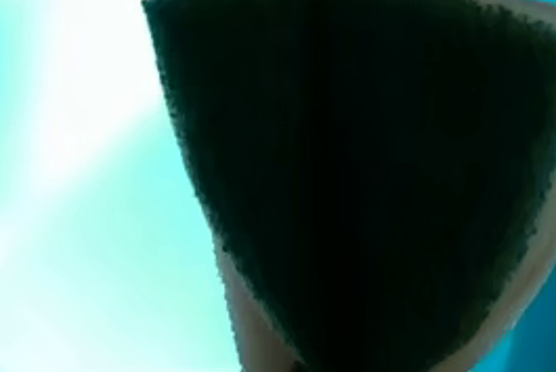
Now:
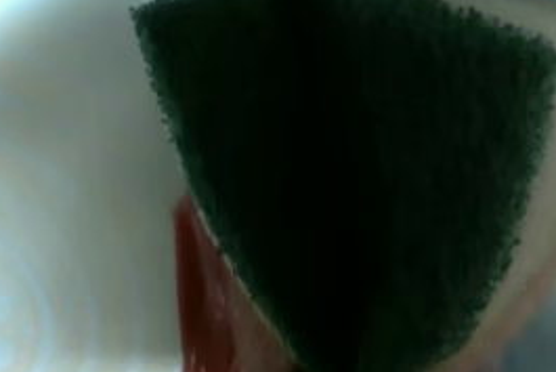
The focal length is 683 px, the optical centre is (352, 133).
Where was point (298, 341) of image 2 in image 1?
on the gripper
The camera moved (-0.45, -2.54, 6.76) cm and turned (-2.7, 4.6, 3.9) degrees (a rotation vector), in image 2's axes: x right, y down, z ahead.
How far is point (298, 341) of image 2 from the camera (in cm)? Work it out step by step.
In image 1: it moves with the camera, so can't triangulate
Estimated depth ≈ 8.1 cm
